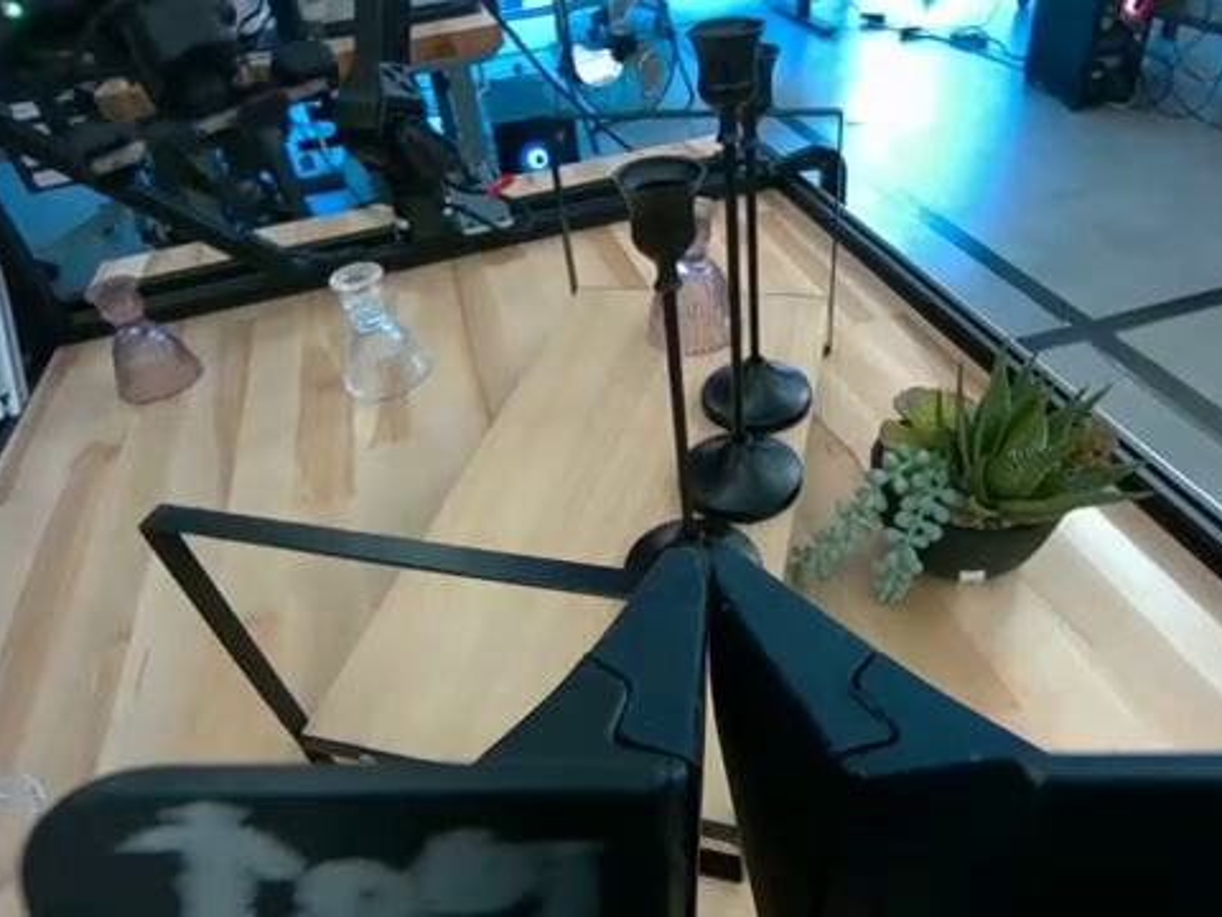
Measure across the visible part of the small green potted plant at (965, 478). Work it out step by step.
Actual span ≈ 16.0 cm
Endpoints: (809, 537), (1109, 424)
Span in pixels = √((1109 - 809)² + (537 - 424)²) = 321 px
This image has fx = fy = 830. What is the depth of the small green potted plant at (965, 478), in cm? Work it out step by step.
Distance = focal length × actual span / span in pixels = 830 × 16.0 / 321 = 41.4 cm
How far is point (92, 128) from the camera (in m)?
0.537
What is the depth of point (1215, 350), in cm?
195.8
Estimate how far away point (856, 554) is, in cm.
47.2
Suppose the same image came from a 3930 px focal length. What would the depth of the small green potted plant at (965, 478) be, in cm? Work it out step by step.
Distance = focal length × actual span / span in pixels = 3930 × 16.0 / 321 = 195.9 cm
